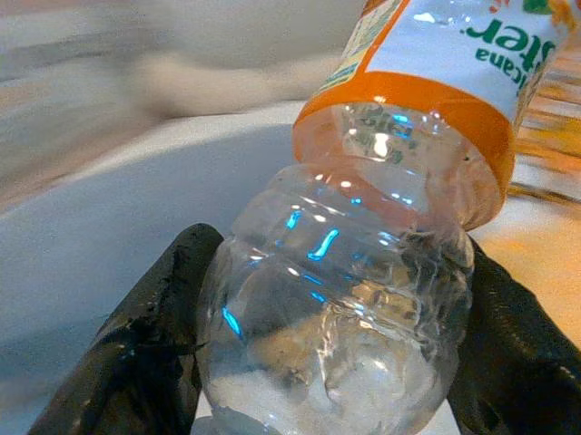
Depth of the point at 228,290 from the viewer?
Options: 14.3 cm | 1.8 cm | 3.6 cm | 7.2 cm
7.2 cm
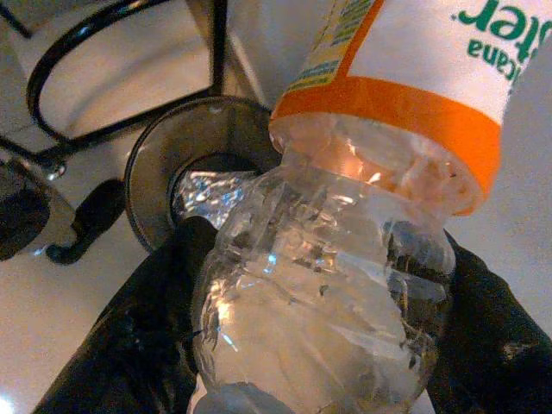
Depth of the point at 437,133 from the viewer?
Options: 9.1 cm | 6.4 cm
6.4 cm
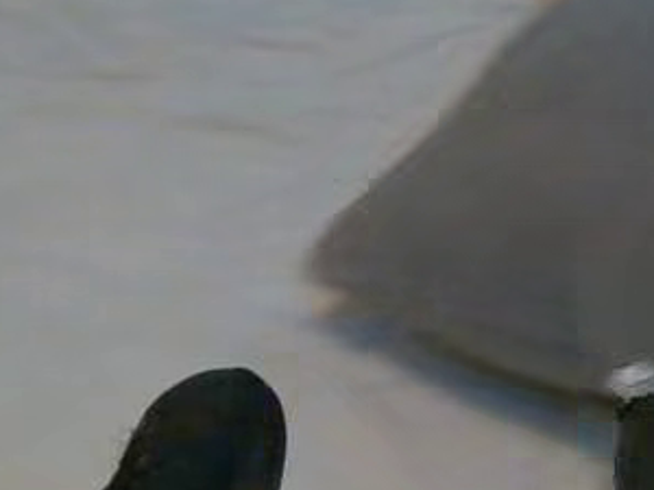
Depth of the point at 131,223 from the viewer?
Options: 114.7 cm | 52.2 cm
52.2 cm
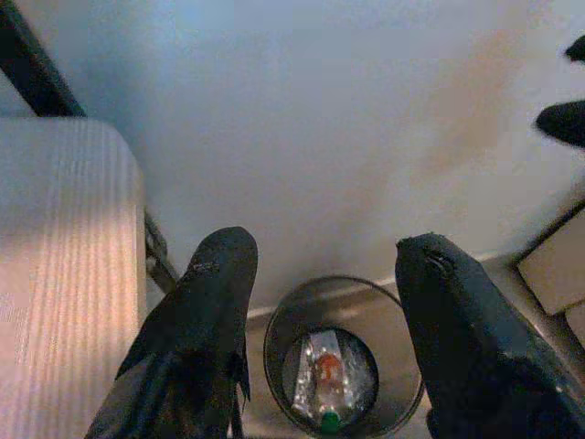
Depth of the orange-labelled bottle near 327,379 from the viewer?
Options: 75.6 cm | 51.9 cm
75.6 cm
